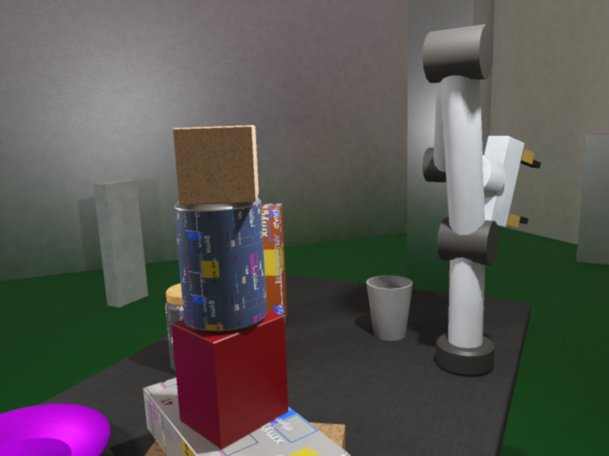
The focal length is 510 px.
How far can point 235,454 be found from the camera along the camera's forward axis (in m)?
0.42

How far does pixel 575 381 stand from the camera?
6.219 ft

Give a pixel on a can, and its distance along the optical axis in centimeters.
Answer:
[221,265], 41.2 centimeters

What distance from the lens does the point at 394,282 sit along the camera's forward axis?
0.85 m

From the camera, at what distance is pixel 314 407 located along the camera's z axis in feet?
2.05

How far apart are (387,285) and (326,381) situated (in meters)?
0.22

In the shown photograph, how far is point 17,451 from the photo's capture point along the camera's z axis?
0.55 meters

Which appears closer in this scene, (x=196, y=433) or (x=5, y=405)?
(x=196, y=433)

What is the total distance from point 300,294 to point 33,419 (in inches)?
21.82

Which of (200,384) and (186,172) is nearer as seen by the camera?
(186,172)

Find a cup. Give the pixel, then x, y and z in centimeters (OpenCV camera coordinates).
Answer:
[389, 305], at (13.2, 12.1, 79.0)

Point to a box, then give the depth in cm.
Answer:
(216, 164), 40.1 cm

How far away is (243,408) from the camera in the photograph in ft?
1.45

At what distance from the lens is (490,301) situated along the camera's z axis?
0.97 meters

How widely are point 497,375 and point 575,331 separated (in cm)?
194.1

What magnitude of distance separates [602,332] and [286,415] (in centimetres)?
231.8

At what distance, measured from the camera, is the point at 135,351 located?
2.30 m

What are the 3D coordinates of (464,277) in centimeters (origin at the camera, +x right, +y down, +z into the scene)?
(21.3, 6.6, 67.5)

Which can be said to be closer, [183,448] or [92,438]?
[183,448]

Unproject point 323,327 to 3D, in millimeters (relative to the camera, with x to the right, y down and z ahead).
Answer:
(32, 170, 873)
